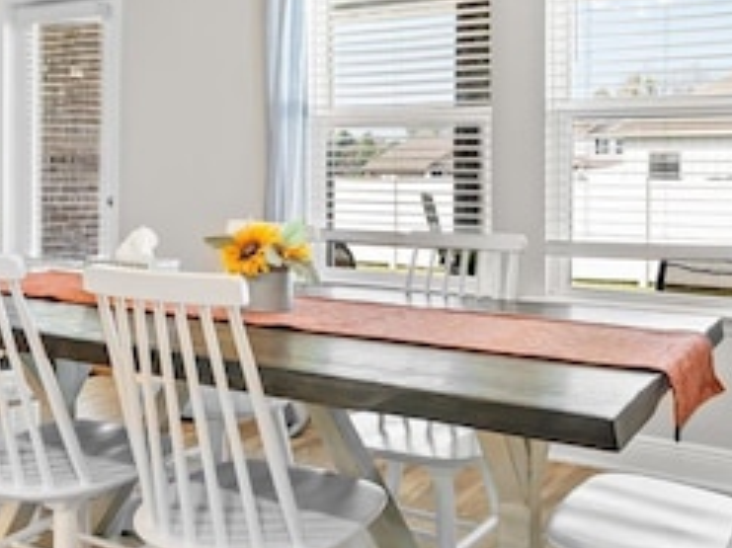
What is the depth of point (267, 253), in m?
2.258
